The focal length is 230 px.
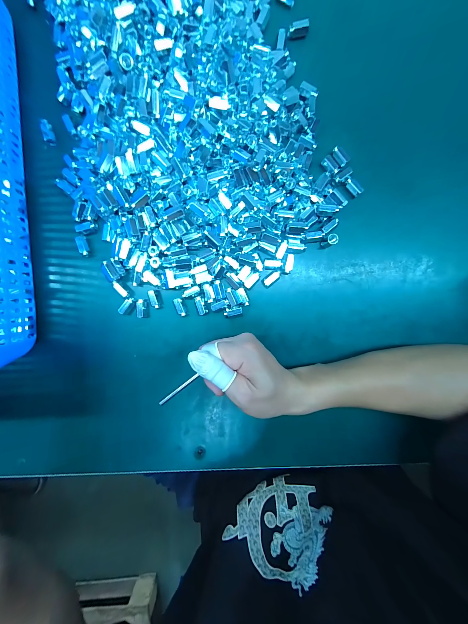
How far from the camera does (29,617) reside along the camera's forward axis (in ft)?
0.595

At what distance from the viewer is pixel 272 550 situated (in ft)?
0.827

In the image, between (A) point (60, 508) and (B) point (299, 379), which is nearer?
(B) point (299, 379)

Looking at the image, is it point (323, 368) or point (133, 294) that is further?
point (133, 294)

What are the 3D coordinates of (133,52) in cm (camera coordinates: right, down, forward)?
(-10.0, -26.0, 23.2)

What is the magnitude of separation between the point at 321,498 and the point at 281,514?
0.053m

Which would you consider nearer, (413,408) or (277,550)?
(413,408)

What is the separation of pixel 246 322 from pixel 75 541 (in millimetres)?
1627

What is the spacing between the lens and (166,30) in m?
0.229

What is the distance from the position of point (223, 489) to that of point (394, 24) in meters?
0.794

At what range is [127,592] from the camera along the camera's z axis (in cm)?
100.2

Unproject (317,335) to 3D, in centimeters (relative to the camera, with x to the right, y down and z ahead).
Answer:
(10.1, 2.9, 27.8)

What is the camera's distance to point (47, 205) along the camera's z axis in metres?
0.268

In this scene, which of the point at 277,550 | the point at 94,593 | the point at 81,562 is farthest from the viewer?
the point at 81,562

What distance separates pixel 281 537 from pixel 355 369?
21.0cm

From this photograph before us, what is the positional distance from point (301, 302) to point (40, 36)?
423mm

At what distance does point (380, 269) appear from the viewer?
275mm

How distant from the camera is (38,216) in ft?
0.873

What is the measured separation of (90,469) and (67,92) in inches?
16.78

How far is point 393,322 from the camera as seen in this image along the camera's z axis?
0.280m

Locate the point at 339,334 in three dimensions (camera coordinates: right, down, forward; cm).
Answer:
(12.7, 2.7, 27.8)

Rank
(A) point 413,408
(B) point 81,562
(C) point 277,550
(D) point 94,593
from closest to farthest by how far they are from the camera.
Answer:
(A) point 413,408
(C) point 277,550
(D) point 94,593
(B) point 81,562

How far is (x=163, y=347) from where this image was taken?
28.1 cm
